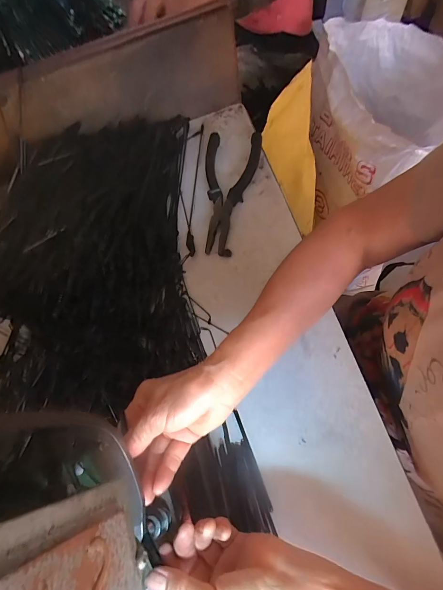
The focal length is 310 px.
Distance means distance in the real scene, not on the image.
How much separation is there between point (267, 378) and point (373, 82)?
0.834 m

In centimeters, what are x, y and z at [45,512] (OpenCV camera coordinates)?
(-7.0, 8.8, 12.2)

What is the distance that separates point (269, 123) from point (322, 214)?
366 mm

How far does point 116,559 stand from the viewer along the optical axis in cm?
14.2

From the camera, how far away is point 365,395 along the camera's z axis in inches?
11.91

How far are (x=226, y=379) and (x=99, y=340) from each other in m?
0.182

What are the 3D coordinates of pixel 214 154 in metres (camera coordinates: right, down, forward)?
(-0.008, -0.194, 0.453)

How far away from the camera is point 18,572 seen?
99mm

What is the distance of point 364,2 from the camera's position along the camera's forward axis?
1436 millimetres

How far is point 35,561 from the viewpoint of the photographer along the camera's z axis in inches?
4.14

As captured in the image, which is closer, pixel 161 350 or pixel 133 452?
pixel 133 452

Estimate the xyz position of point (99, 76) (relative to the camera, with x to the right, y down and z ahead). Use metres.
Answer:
(-0.152, -0.273, 0.426)

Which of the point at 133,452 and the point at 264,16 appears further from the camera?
the point at 264,16

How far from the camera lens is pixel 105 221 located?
1.182 feet

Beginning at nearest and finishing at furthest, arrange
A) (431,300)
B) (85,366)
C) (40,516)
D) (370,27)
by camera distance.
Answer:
1. (40,516)
2. (431,300)
3. (85,366)
4. (370,27)

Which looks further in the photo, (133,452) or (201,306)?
(201,306)

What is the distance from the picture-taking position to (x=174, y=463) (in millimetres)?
263

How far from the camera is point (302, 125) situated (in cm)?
57.5

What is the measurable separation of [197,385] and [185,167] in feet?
1.057

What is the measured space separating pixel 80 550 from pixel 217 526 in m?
0.142

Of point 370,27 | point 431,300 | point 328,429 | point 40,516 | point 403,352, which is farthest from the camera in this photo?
point 370,27

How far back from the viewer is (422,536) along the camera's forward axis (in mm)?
245

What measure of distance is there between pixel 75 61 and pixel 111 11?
0.293 m
